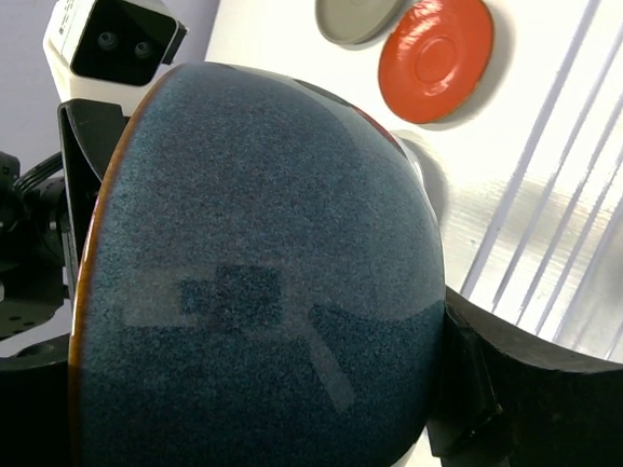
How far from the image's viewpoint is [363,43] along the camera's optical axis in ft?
1.49

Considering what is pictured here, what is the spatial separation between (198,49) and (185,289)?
804 millimetres

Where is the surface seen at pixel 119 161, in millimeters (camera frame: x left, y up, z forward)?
(31, 12, 70)

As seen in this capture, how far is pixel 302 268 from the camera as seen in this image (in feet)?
0.24

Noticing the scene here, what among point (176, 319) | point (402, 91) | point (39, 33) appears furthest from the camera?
point (39, 33)

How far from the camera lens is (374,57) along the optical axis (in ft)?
1.45

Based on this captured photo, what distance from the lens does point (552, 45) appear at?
1.002 ft

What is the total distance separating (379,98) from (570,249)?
0.773 feet

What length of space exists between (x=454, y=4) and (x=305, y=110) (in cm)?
34.1

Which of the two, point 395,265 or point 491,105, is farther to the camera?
point 491,105

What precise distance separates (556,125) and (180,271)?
0.32 metres

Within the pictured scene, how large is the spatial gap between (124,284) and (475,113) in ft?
1.14

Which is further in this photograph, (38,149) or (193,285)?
(38,149)

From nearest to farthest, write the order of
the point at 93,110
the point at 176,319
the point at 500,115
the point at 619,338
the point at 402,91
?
the point at 176,319, the point at 93,110, the point at 619,338, the point at 500,115, the point at 402,91

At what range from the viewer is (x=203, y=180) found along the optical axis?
0.07m

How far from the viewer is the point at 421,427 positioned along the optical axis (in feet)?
0.30

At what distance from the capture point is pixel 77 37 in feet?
0.61

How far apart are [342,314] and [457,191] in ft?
1.01

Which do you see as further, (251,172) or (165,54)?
(165,54)

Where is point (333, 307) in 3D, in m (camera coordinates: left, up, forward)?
(-0.004, -0.013, 0.076)

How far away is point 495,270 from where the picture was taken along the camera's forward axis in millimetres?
328

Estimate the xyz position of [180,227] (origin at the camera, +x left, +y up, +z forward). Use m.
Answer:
(0.021, 0.001, 0.068)

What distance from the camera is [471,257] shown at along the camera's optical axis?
34.4 centimetres
